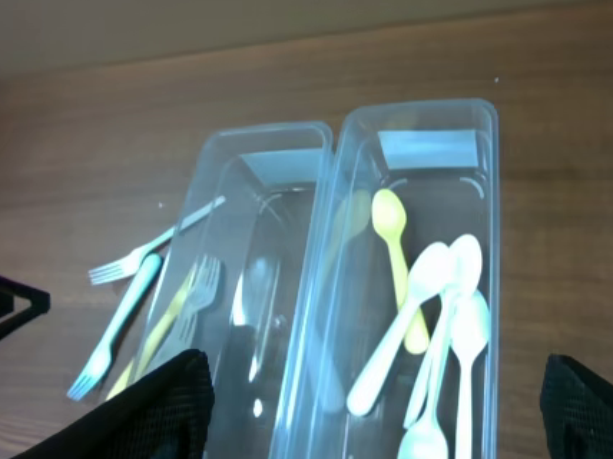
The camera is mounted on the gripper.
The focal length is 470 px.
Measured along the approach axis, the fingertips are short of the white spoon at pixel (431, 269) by 27.1 cm.
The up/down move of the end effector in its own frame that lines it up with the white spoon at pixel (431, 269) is 14.7 cm down.
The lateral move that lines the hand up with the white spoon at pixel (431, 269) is 4.7 cm right.
